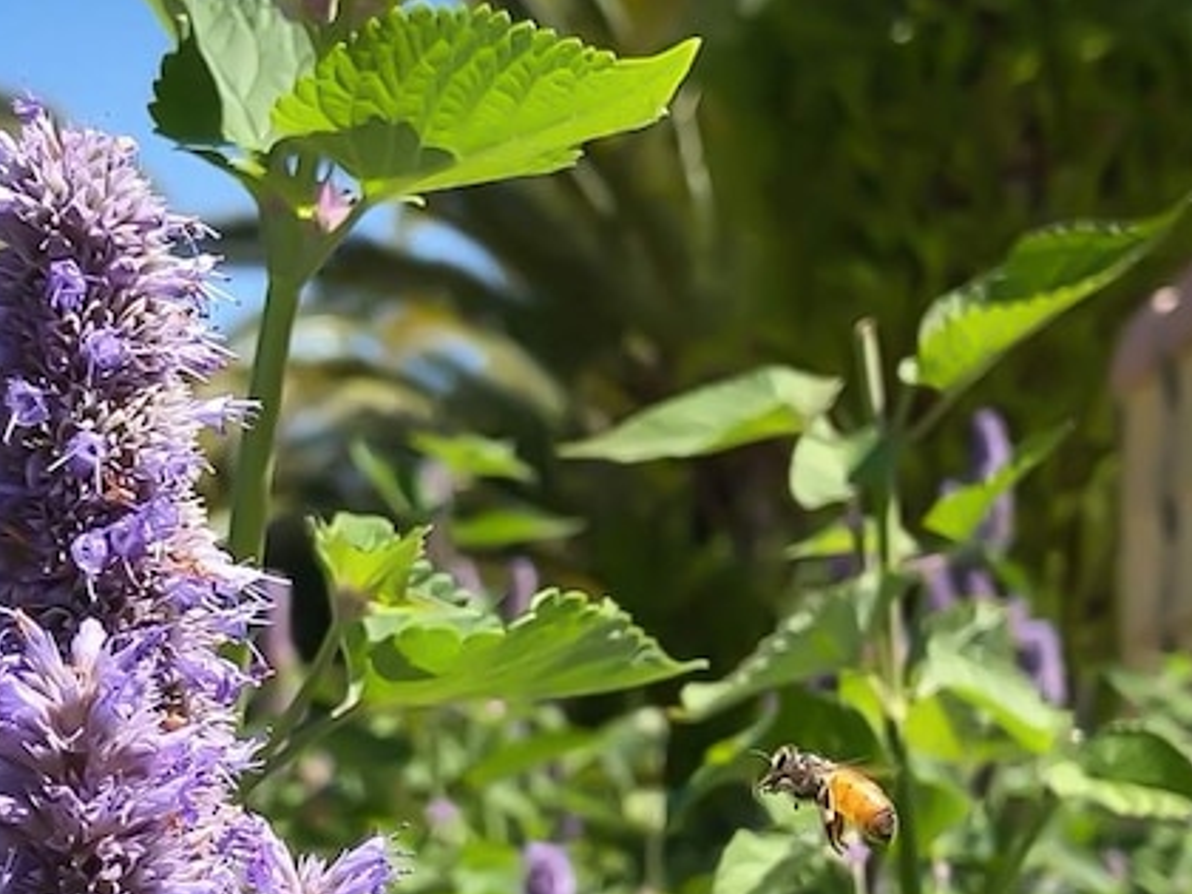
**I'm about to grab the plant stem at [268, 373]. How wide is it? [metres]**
0.003 m

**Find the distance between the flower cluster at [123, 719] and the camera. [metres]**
0.313 m

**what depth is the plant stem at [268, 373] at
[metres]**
0.370 m

